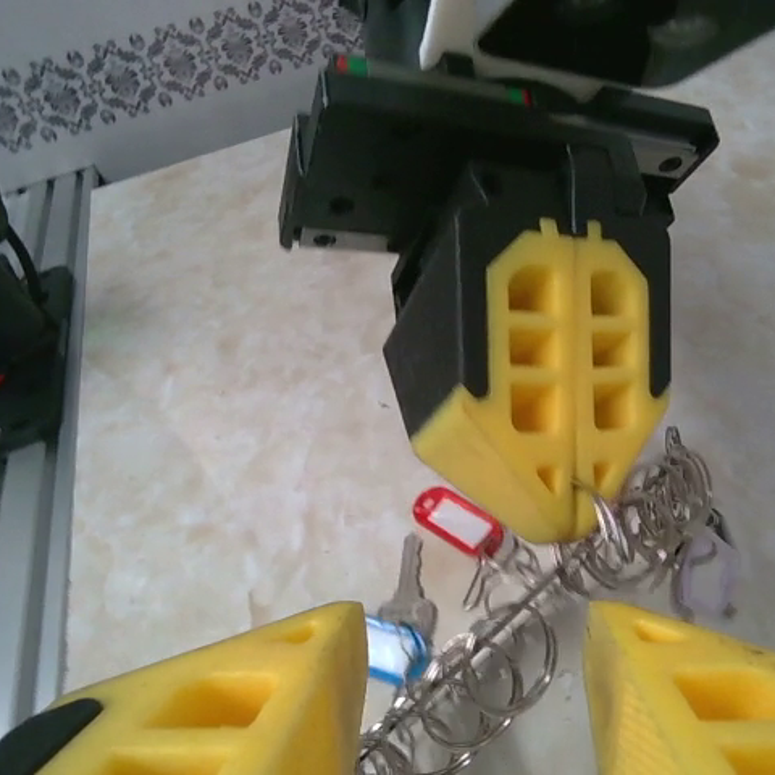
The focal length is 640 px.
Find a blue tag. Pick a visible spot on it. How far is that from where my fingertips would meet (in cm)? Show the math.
Where the fingertips would meet: pixel (477, 634), depth: about 9.3 cm
Blue tag: pixel (391, 646), depth: about 25.7 cm
Forward = object depth - fingertip depth = 25.7 - 9.3 = 16.4 cm
Right of the fingertips: about -3.4 cm
Down from the fingertips: about 6.7 cm
Distance = sqrt(forward^2 + right^2 + down^2) = sqrt(16.4^2 + (-3.4)^2 + 6.7^2) = 18.0 cm
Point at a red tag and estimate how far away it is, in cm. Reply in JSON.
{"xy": [457, 525], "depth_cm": 29.4}
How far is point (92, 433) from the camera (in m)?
0.378
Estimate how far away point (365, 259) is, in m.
0.465
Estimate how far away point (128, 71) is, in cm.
62.6
